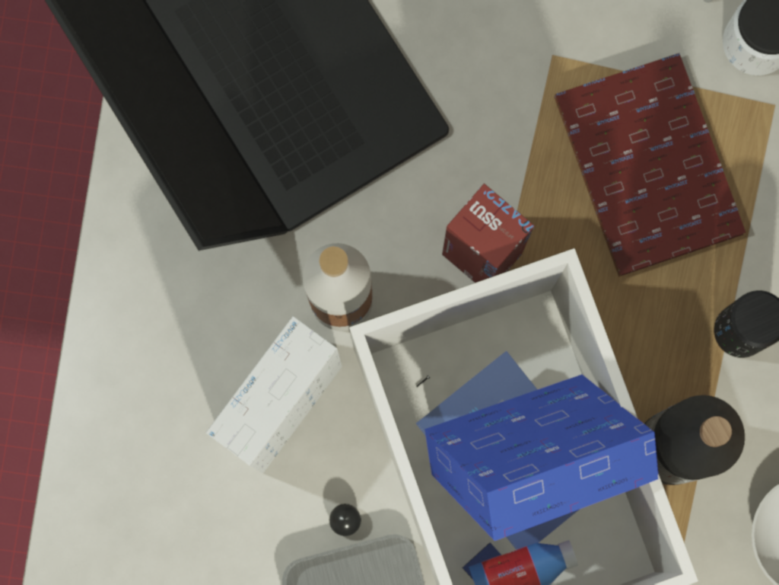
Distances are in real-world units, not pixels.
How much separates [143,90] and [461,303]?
448mm

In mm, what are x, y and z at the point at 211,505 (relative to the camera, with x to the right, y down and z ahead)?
(-211, 253, 2189)

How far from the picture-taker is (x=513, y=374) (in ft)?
6.868

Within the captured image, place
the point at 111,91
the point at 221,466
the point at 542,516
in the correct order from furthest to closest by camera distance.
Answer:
the point at 221,466, the point at 111,91, the point at 542,516

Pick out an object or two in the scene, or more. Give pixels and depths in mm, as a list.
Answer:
- laptop (253,103): 2245 mm
- bottle (526,565): 2029 mm

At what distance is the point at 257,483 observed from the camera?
7.192 ft

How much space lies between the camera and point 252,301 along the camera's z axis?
2.223 m

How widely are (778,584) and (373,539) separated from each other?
0.474 metres

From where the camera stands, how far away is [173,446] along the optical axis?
2.198 meters

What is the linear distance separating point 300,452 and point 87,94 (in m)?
1.183

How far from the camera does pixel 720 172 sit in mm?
2226

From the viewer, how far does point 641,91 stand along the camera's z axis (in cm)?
224.0

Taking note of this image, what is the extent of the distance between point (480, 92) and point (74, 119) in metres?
1.117

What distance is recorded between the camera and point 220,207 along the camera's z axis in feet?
6.925

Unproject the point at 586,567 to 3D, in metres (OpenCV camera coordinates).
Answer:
(0.233, 0.325, 2.174)

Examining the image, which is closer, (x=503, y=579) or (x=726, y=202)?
(x=503, y=579)

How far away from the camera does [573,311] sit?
2.087m

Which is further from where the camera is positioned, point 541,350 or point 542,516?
point 541,350
